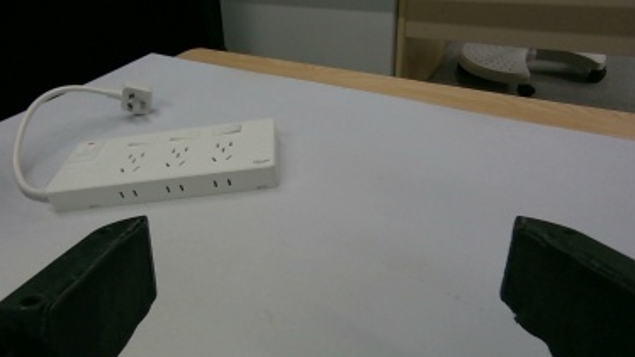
Give an estimate of the overall length of the white power strip at <207, 160>.
[A] 22 millimetres [B] 214 millimetres [C] 100 millimetres [D] 47 millimetres

B

How much distance separates the camera from the plug at <134, 94>?
[A] 258 millimetres [B] 830 millimetres [C] 463 millimetres

C

How far is the white power strip at <207, 160> from where the picture was taken?
[A] 339 millimetres [B] 194 millimetres

A

